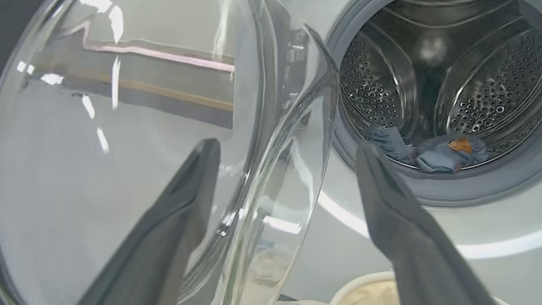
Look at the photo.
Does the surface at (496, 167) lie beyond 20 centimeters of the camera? Yep
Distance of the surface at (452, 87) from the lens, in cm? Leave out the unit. 73.7
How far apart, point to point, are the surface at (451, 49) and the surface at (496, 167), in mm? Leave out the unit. 329
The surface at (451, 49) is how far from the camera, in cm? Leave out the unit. 69.9
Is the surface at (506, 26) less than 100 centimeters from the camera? Yep
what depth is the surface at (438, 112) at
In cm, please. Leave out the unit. 77.3
